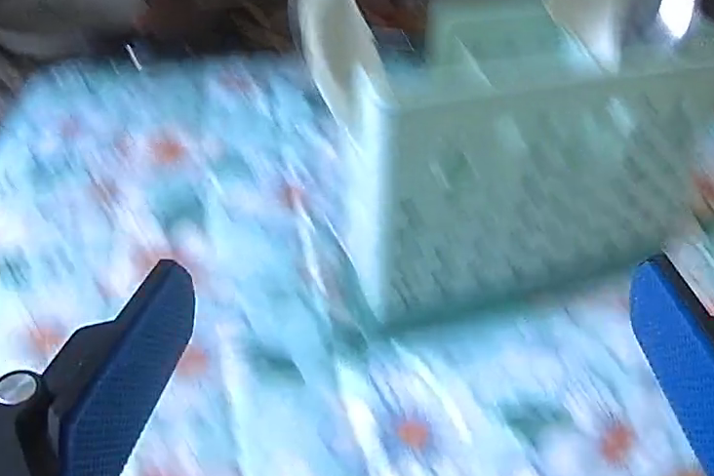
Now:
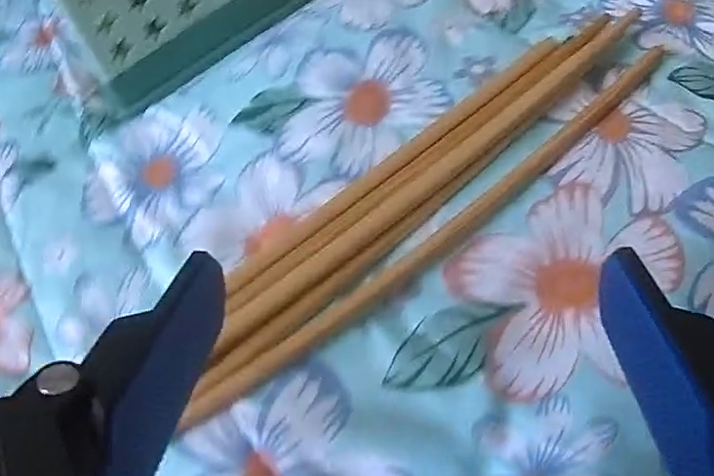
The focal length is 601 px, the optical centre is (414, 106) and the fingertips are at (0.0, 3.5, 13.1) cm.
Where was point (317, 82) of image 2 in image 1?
[584, 413]
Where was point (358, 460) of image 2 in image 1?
out of view
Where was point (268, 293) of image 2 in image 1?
out of view
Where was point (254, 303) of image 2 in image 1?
out of view
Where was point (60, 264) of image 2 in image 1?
out of view
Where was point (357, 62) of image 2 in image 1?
[619, 403]
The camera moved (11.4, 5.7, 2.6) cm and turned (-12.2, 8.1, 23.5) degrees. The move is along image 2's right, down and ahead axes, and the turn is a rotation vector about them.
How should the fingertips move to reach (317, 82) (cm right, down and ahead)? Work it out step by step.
Match in image 1: (584, 413)
Lens distortion: too large to triangulate
Estimated depth ≈ 23.9 cm
Right of the camera = (x - centre x) × depth / focal length = (317 - 414) × 23.9 / 601 = -3.9 cm
Down from the camera = (y - centre y) × depth / focal length = (82 - 106) × 23.9 / 601 = -1.0 cm
From the fingertips = (right, down, depth) - fingertips = (-3.9, -1.0, 23.9) - (0.0, 3.5, 13.1) = (-3.9, -4.5, 10.8) cm
Between the fingers? no
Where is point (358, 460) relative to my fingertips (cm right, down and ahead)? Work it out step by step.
Match in image 1: out of view, so can't triangulate
Estimated depth ≈ 14.0 cm
Right of the camera ≈ -1.5 cm
Down from the camera ≈ 9.5 cm
From the fingertips = (right, down, depth) - fingertips = (-1.5, 9.5, 14.0) - (0.0, 3.5, 13.1) = (-1.5, 6.0, 0.9) cm
Between the fingers? no
